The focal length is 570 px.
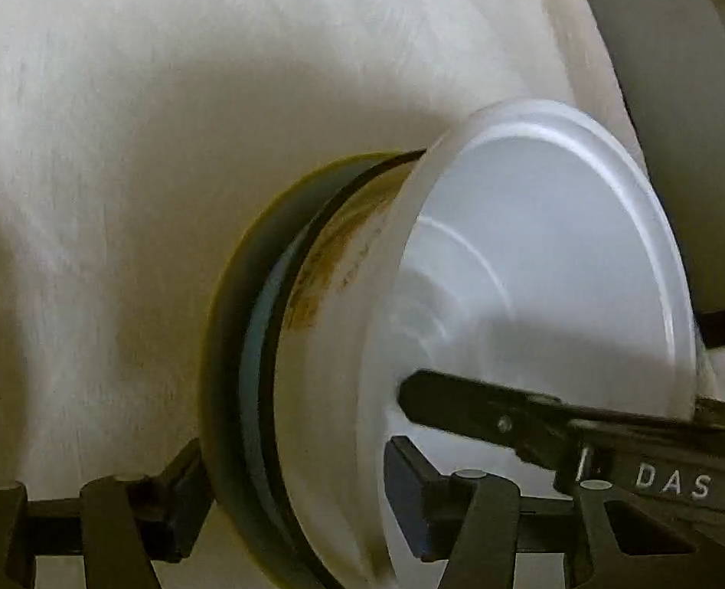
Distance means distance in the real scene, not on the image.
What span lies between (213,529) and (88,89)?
0.181 m

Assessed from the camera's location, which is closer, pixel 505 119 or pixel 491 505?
pixel 491 505

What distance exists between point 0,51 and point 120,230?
0.096 m

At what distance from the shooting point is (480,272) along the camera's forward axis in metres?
0.193

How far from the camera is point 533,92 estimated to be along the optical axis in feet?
1.065

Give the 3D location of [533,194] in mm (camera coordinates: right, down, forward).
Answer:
(52, -30, 168)

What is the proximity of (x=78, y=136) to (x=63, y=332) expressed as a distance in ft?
0.252

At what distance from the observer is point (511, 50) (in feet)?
1.064

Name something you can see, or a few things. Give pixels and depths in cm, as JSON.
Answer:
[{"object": "grey appliance", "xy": [672, 59], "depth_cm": 29.2}]

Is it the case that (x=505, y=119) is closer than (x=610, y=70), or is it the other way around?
(x=505, y=119)

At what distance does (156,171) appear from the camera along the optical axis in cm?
21.2

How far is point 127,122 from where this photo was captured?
20.9 centimetres

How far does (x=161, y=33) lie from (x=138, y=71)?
0.92 inches

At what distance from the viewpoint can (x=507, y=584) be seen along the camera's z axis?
0.068 metres

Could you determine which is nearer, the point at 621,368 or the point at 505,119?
the point at 505,119

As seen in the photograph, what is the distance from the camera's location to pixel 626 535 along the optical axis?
8.1 centimetres

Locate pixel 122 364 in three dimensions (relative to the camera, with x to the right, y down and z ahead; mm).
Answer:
(-86, 25, 193)

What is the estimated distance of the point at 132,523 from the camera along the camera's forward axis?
7.9cm
